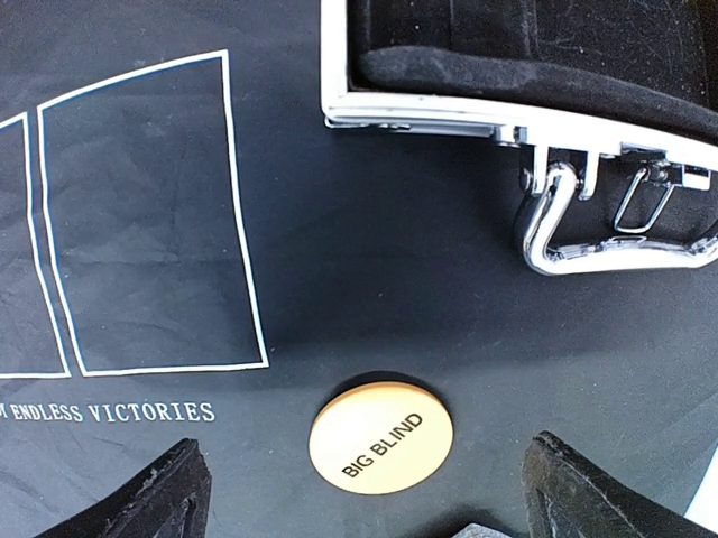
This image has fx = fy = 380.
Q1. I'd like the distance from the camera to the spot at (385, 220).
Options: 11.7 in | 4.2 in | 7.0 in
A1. 4.2 in

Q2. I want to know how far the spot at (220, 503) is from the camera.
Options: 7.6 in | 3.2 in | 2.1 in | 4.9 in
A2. 4.9 in

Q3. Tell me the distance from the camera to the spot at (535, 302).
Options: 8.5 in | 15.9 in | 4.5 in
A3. 4.5 in

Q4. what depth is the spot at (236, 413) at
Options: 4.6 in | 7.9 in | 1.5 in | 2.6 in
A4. 4.6 in

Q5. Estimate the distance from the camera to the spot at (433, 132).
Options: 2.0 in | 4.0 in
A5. 4.0 in

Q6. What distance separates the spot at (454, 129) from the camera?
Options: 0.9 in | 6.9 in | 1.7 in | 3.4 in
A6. 3.4 in

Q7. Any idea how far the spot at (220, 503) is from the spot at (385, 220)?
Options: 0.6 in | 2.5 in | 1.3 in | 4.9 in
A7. 4.9 in

